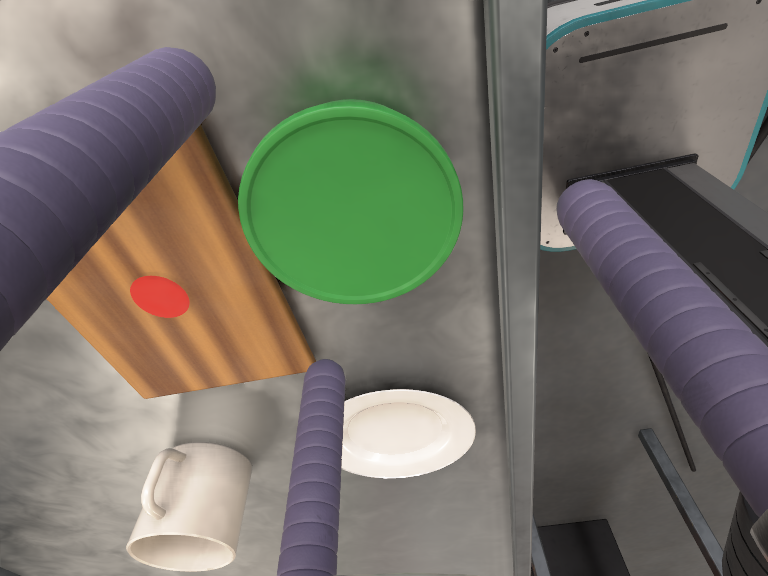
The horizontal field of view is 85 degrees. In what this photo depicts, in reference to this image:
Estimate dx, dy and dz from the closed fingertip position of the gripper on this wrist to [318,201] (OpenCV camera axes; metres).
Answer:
(-0.034, -0.034, 0.107)

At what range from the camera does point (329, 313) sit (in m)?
0.369

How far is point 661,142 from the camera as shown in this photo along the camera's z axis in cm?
85.9

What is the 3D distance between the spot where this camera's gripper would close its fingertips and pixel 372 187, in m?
0.110

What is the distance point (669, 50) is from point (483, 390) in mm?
735

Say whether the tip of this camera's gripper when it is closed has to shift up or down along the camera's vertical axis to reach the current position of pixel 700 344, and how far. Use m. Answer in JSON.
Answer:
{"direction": "down", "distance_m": 0.027}

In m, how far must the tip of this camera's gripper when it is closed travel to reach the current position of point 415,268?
0.143

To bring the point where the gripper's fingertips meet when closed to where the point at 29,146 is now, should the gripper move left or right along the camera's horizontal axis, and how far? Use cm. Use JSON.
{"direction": "left", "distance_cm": 3.9}

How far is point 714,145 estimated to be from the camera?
34.13 inches

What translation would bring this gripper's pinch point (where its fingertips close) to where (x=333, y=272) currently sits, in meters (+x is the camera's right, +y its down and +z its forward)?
(-0.029, 0.006, 0.140)

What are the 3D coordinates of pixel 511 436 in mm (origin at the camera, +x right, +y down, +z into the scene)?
(143, 167, 472)

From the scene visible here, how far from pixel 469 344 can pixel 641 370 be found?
169.8 cm

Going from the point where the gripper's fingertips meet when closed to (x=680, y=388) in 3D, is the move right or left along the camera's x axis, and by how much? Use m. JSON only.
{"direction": "right", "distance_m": 0.060}

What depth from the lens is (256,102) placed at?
25.6 centimetres

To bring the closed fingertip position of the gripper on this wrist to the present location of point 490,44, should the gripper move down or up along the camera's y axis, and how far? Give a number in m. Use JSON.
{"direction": "up", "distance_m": 0.114}

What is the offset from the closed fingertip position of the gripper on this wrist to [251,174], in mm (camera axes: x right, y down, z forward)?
(-69, -46, 93)

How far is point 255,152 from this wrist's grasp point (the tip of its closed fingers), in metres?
0.120

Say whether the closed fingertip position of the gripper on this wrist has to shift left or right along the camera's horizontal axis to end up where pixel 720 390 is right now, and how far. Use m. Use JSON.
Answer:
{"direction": "right", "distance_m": 0.060}

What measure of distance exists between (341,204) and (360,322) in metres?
0.152

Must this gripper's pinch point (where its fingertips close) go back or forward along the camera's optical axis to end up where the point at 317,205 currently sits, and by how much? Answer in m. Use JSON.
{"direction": "forward", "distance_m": 0.108}
